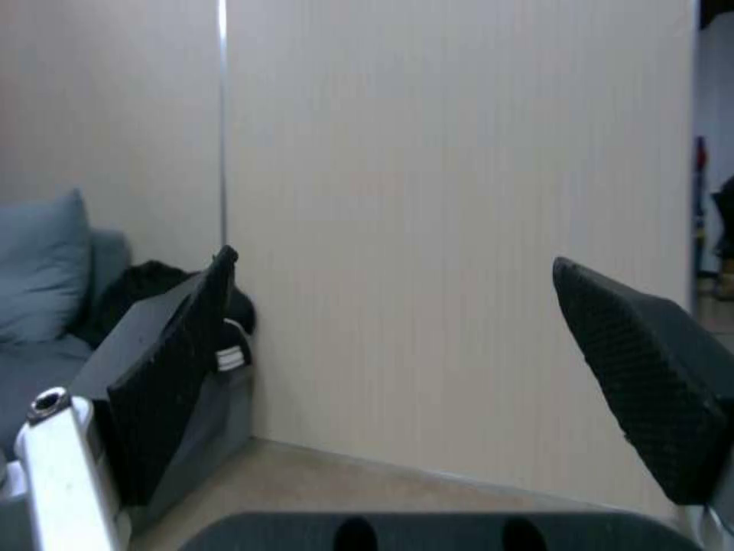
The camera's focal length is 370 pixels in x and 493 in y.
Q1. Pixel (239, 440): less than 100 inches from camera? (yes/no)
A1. yes

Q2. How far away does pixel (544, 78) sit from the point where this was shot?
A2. about 36.2 inches

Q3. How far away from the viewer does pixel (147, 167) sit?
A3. about 51.9 inches

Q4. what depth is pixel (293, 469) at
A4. about 42.3 inches

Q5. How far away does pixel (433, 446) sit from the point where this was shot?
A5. about 41.3 inches

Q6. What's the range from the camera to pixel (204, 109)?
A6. about 48.6 inches

